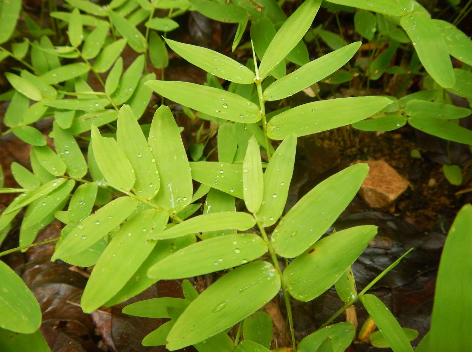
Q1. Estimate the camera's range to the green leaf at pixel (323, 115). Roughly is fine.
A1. 15 cm

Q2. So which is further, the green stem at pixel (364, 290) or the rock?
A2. the rock

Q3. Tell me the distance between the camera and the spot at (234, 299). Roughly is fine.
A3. 13 cm

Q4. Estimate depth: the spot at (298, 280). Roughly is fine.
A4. 14 cm

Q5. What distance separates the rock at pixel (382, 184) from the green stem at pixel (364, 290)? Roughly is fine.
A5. 12 cm

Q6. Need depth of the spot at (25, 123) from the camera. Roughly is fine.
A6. 24 cm

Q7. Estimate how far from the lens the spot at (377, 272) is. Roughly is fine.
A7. 22 cm

